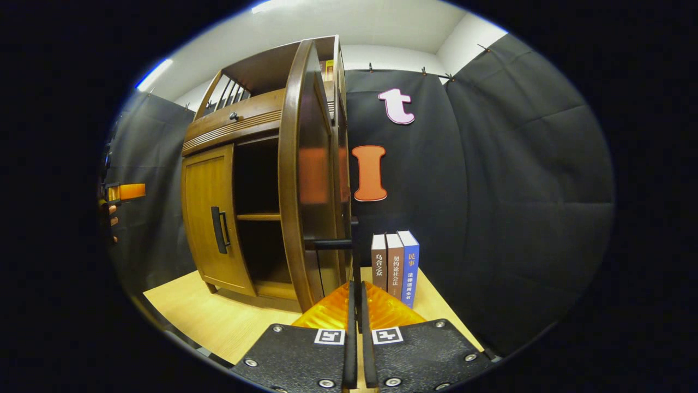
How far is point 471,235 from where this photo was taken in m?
0.827

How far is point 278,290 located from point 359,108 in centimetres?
111.0

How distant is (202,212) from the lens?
0.416 m

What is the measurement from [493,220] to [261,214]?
39.74 inches

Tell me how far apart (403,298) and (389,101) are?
115.5 cm

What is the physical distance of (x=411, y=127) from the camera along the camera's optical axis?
2.968ft

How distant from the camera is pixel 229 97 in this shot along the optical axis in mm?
643

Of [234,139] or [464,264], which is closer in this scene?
[234,139]

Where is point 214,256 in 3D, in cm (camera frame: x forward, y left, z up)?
(42.9, 46.0, -21.3)

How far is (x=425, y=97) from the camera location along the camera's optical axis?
2.918 feet

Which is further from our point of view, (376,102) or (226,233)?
(376,102)

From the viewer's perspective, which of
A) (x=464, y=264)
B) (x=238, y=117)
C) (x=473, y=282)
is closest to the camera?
(x=238, y=117)

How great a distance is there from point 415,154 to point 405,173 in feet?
0.466

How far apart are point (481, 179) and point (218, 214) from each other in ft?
3.809

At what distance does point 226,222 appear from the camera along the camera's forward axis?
0.412 meters

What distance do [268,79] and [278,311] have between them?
130.3 centimetres

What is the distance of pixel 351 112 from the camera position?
930 millimetres

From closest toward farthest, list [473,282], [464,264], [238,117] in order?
[238,117]
[473,282]
[464,264]

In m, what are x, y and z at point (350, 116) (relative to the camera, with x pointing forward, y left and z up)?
(0.931, -0.005, 0.569)

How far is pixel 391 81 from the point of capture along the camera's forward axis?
910 millimetres

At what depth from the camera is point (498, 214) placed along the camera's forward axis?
639 millimetres

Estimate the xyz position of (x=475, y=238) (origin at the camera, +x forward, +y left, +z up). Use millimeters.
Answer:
(794, -719, -244)
